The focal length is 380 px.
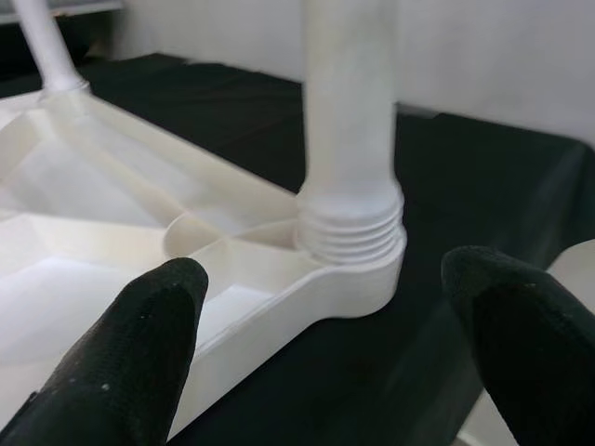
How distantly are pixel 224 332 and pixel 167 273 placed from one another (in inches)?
2.75

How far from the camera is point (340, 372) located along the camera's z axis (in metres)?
0.17

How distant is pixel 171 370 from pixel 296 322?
0.366 ft

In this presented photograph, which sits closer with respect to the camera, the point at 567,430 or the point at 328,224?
the point at 567,430

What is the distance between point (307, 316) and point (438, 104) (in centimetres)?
35.3

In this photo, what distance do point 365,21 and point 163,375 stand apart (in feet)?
0.44

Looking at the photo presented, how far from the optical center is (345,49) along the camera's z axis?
0.14 meters

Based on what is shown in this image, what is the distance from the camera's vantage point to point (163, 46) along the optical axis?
0.86m

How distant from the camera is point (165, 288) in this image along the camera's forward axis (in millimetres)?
75

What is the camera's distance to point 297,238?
0.20 m

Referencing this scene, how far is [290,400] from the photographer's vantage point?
0.527ft

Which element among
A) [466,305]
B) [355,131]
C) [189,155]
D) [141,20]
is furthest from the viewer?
[141,20]

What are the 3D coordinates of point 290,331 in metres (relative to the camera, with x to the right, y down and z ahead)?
(-0.005, 0.051, 0.180)

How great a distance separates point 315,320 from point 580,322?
136 millimetres

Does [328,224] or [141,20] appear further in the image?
[141,20]

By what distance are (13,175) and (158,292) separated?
355 millimetres

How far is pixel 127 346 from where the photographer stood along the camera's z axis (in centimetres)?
6.2

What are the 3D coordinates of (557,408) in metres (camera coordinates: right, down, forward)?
(0.043, 0.031, 0.063)

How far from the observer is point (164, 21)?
0.83 m

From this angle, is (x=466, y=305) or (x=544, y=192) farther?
(x=544, y=192)

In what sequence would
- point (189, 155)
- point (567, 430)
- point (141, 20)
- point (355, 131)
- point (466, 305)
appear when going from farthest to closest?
point (141, 20) → point (189, 155) → point (355, 131) → point (466, 305) → point (567, 430)

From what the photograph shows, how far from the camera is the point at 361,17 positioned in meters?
0.14

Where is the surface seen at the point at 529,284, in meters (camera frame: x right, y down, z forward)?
(0.045, 0.012, 0.073)
